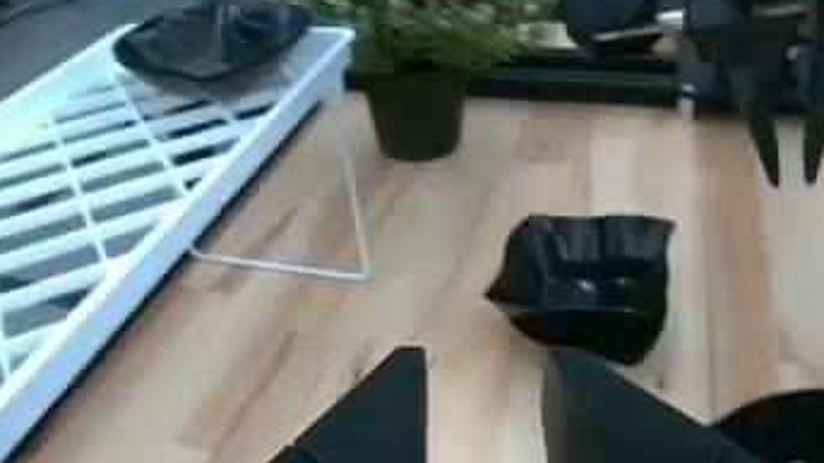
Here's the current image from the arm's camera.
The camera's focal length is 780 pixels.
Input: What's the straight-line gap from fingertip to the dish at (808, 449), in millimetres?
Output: 198 millimetres
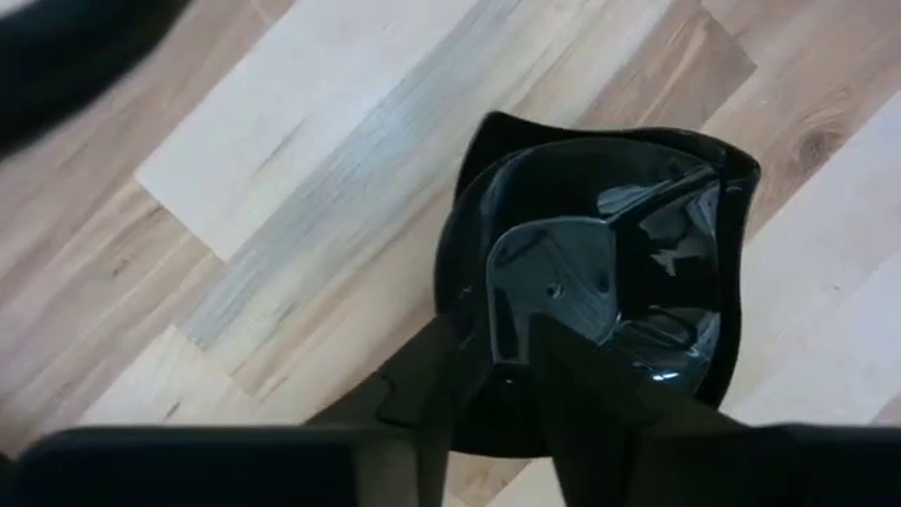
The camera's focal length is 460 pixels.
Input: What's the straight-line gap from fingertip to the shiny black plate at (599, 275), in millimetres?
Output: 30 millimetres
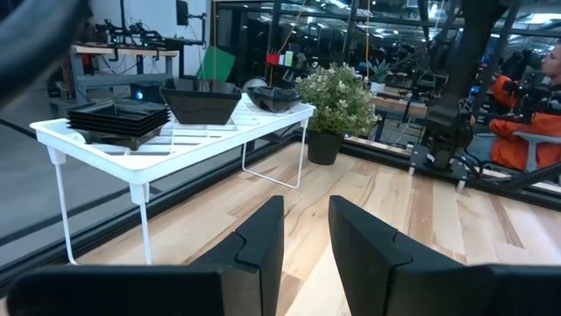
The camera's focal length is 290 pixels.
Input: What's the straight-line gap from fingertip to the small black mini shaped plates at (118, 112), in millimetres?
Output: 211 millimetres
